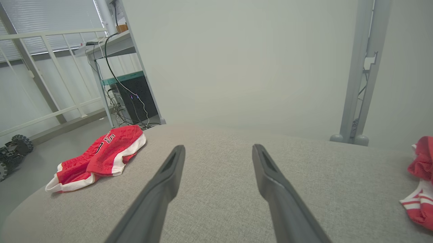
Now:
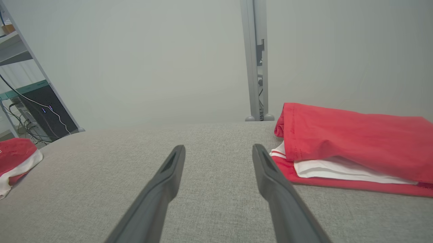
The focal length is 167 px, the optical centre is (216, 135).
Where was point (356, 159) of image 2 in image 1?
out of view
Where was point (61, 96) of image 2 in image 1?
[152, 88]
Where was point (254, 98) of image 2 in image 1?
[348, 114]
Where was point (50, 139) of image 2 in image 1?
[132, 122]
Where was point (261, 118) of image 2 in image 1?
[352, 138]
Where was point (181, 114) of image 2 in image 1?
[257, 120]
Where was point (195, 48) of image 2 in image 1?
[290, 56]
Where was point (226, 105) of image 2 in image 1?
[311, 118]
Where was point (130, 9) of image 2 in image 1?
[231, 15]
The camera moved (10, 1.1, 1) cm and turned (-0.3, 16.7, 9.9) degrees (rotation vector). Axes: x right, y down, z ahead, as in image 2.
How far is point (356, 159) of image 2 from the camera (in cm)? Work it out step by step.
Match in image 1: out of view, so can't triangulate
Depth ≈ 16.7 cm
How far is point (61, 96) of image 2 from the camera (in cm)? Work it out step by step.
Match in image 1: (152, 88)
Lens distortion: too large to triangulate
Depth ≈ 83.6 cm
